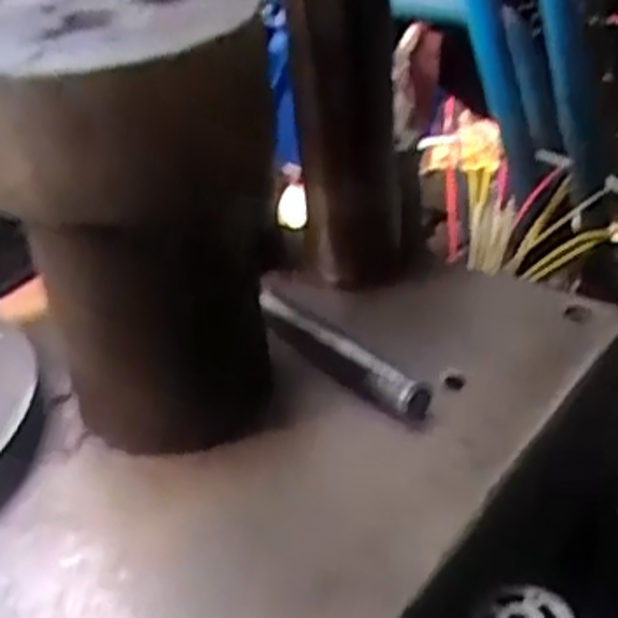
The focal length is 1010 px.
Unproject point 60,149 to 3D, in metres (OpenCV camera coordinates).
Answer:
(-0.102, -0.065, 0.423)

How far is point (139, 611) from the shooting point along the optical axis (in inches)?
17.67

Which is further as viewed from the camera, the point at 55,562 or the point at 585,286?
the point at 585,286

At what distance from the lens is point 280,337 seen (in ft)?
2.043

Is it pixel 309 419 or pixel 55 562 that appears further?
pixel 309 419

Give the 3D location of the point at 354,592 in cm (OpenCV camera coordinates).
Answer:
(2.0, 12.8, 44.9)

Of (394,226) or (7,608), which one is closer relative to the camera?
(7,608)

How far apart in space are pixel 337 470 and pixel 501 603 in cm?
10.7

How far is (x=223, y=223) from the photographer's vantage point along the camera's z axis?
1.715 feet

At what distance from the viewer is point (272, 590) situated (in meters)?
0.459

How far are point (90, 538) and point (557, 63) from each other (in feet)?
3.695

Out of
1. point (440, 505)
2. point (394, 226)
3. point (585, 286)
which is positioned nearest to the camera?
point (440, 505)

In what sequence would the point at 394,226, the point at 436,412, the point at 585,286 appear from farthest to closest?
the point at 585,286, the point at 394,226, the point at 436,412

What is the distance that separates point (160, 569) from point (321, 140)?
285 millimetres

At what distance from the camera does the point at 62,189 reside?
1.438 feet

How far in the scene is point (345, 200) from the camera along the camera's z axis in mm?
641

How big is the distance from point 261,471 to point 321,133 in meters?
0.217

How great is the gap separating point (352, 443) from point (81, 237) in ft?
0.604

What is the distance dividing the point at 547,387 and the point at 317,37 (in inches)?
9.43

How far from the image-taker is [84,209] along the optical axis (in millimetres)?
443

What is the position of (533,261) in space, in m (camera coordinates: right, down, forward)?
(0.173, -0.036, 0.778)

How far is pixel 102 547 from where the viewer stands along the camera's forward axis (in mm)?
484

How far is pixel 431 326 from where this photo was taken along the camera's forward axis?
604mm
